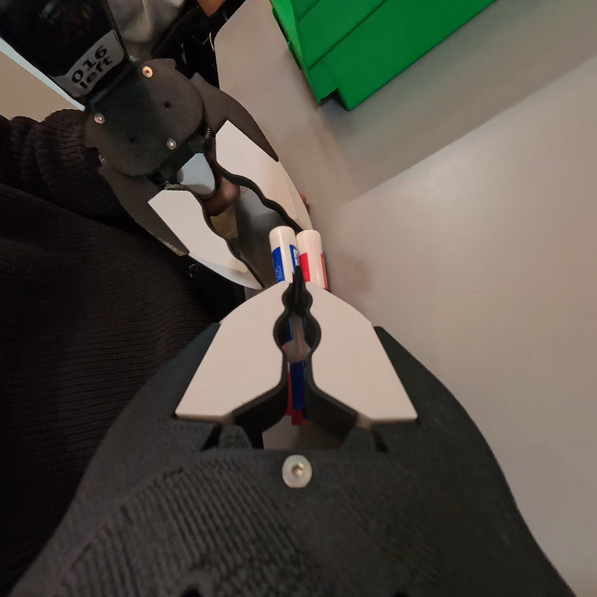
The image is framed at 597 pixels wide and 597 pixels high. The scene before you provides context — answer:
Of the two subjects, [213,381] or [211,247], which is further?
[211,247]

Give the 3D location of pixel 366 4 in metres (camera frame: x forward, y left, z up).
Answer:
(0.157, -0.043, 0.185)

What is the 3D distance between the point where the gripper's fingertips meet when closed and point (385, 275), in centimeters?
5.9

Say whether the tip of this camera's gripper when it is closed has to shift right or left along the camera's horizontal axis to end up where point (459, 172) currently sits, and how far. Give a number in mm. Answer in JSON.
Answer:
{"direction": "right", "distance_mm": 101}

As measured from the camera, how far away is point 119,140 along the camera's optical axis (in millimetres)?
155

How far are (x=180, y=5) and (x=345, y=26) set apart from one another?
2.355 ft

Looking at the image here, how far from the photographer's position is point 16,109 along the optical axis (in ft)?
7.769

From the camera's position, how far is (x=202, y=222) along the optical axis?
0.554 ft

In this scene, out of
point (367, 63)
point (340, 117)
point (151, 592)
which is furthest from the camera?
point (340, 117)

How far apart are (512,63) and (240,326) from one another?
0.761 ft

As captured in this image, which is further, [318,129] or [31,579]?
[318,129]

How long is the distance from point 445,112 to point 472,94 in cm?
1.7

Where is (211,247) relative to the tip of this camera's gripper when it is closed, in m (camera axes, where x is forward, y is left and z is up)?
(0.025, 0.059, 0.028)

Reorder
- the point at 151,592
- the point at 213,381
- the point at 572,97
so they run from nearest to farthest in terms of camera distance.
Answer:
the point at 151,592
the point at 213,381
the point at 572,97

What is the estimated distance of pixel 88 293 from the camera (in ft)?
0.783

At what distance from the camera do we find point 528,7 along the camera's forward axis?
163 millimetres

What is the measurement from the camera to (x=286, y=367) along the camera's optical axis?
79 mm

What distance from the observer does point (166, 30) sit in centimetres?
62.7

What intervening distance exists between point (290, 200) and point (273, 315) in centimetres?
10.4

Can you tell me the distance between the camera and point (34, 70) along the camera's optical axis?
238.3 cm

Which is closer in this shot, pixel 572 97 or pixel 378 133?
pixel 572 97

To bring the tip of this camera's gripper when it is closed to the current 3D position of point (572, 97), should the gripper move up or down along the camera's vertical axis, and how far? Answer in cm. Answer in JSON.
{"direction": "up", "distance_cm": 10.2}

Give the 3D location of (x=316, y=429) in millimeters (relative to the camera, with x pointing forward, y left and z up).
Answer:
(156, -11, -82)

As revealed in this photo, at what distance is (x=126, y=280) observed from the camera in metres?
0.262

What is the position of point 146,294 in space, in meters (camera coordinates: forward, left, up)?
(0.257, 0.156, 0.004)

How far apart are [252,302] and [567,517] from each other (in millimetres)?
150

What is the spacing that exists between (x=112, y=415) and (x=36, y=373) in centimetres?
6.5
